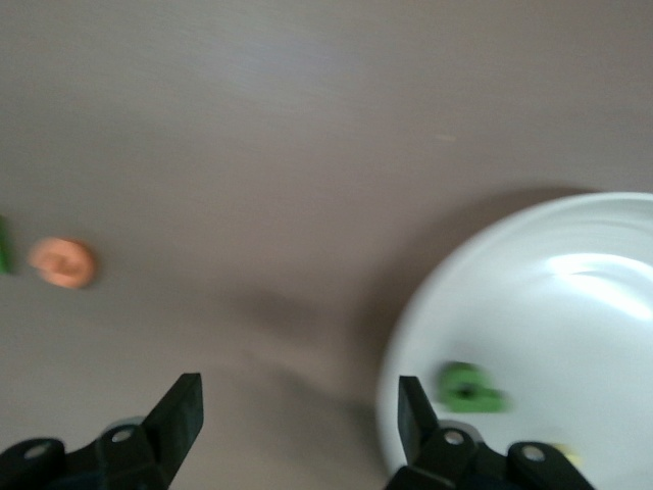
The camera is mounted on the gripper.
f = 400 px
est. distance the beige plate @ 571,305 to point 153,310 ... 21.9 cm.
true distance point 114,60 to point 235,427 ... 20.5 cm.
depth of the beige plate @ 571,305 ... 19.8 cm.
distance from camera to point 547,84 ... 18.8 cm.
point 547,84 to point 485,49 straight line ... 3.4 cm.
